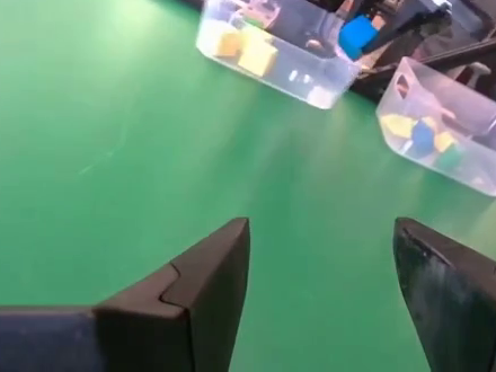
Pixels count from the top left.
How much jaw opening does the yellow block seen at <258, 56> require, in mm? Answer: 36 mm
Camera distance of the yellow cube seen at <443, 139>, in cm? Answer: 42.9 cm
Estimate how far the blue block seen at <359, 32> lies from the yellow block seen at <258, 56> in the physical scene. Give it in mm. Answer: 112 mm
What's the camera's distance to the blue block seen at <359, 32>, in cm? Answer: 36.6 cm
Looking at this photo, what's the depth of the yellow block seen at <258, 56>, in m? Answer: 0.405 m
